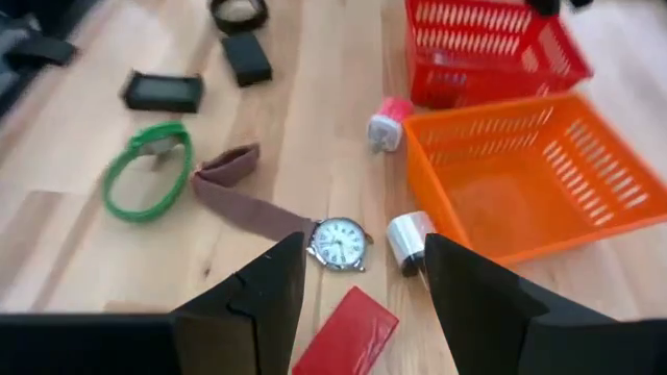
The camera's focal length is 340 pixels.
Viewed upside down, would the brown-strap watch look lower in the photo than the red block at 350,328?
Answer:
yes
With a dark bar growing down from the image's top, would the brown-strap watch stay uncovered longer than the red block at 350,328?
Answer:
no
